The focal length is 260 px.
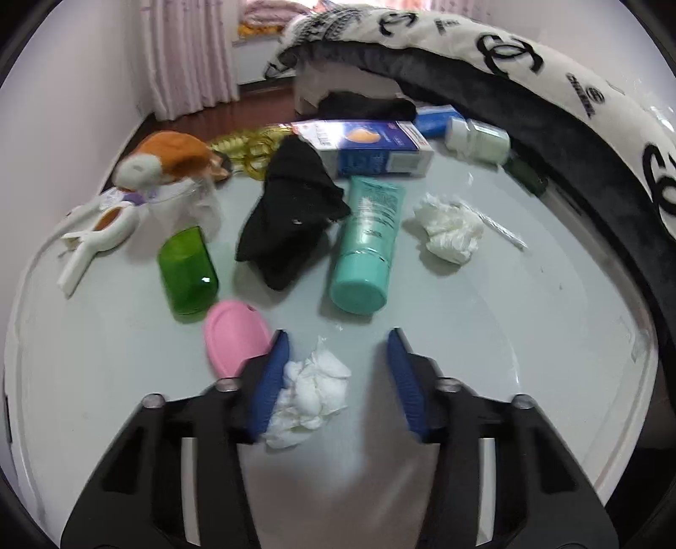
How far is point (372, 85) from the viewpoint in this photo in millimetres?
530

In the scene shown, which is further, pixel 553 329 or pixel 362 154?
pixel 362 154

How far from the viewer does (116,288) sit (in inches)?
5.13

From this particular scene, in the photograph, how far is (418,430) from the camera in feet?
0.219

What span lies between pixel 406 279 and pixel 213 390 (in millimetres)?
116

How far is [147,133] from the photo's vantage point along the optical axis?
1.089 metres

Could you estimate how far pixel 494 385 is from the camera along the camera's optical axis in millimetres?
111

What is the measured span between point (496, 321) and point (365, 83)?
0.677m

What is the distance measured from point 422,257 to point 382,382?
0.083 m

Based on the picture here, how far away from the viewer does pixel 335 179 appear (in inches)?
7.74

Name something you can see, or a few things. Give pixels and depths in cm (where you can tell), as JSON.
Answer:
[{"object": "green cup", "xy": [188, 277], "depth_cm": 12.1}, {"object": "pale glass tabletop", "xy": [486, 330]}, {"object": "pink oval case", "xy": [235, 340], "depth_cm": 11.6}, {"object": "teal tube", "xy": [368, 249], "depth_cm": 12.9}, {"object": "crumpled white tissue", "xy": [311, 395], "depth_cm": 9.3}, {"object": "black sock", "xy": [292, 211], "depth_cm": 12.4}]

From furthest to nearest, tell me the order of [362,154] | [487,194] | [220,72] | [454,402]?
[220,72] > [487,194] > [362,154] > [454,402]

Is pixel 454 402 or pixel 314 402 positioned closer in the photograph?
pixel 454 402

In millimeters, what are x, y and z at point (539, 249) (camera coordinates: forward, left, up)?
(172, -169, 22)

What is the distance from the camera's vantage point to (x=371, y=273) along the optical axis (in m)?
0.121

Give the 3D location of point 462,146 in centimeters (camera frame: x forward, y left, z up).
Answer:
(22.7, -12.7, 13.4)

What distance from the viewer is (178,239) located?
12.8 cm

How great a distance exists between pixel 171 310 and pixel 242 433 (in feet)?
0.325
